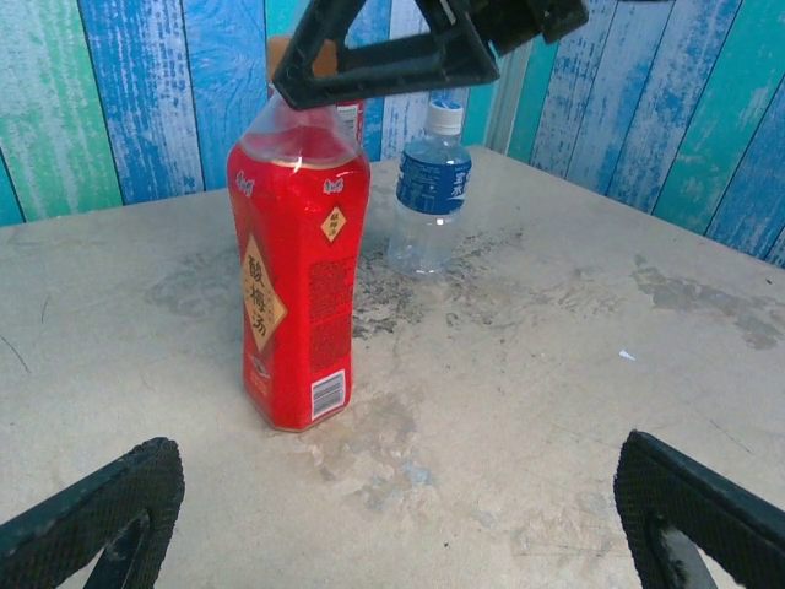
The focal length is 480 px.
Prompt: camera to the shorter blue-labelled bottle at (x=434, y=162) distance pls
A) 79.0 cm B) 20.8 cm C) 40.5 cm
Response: C

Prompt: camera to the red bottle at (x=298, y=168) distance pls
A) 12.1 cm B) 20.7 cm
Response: B

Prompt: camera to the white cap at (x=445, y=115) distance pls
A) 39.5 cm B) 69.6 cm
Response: A

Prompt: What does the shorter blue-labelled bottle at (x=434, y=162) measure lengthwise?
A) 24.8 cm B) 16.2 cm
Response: B

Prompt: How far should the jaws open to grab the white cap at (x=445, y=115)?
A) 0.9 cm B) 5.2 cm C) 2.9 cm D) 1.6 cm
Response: C

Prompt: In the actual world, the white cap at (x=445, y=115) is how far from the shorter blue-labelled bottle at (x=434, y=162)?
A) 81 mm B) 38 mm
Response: B

